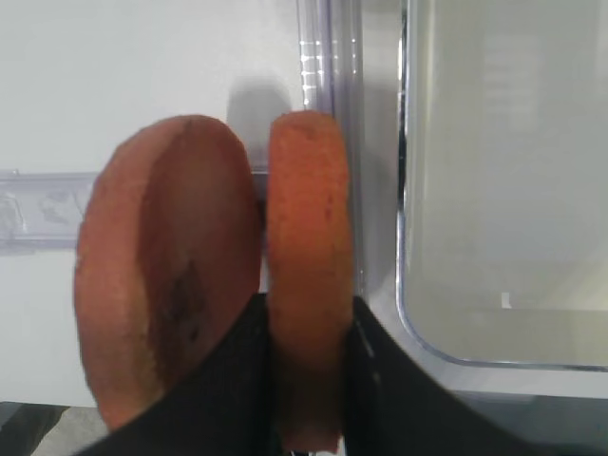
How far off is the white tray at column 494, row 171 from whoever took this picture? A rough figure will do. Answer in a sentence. The range from the camera to the white tray at column 494, row 171 is 17 cm.
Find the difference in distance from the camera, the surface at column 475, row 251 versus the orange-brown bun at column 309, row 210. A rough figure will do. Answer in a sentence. The surface at column 475, row 251 sits deeper in the scene than the orange-brown bun at column 309, row 210, by 9 cm.
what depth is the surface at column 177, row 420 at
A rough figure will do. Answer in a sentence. The z-distance from the camera to the surface at column 177, row 420 is 7 cm.
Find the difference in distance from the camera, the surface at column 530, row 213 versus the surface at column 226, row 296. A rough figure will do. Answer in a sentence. In this image, the surface at column 530, row 213 is behind the surface at column 226, row 296 by roughly 4 cm.
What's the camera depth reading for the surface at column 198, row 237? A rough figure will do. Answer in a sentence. The z-distance from the camera to the surface at column 198, row 237 is 12 cm.
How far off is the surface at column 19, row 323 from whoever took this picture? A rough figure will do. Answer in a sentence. The estimated depth of the surface at column 19, row 323 from the camera is 23 cm.
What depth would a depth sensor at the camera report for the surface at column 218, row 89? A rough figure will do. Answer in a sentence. In camera coordinates, the surface at column 218, row 89 has a depth of 18 cm.
